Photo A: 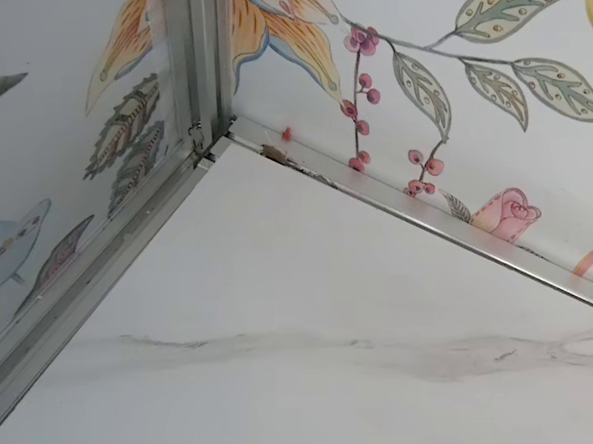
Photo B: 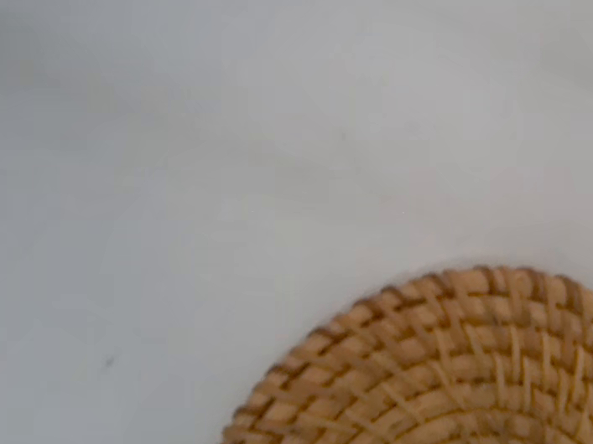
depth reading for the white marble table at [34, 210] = 120mm
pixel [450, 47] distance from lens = 113mm
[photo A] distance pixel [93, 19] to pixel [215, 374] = 223mm
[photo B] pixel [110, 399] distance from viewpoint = 114mm
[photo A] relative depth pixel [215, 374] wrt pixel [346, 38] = -77mm
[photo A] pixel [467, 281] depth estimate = 450mm
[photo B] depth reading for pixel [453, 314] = 103mm
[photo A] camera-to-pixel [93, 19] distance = 434mm
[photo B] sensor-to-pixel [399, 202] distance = 111mm
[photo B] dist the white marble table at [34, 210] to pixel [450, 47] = 80mm
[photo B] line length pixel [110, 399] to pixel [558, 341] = 83mm
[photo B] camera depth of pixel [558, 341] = 99mm
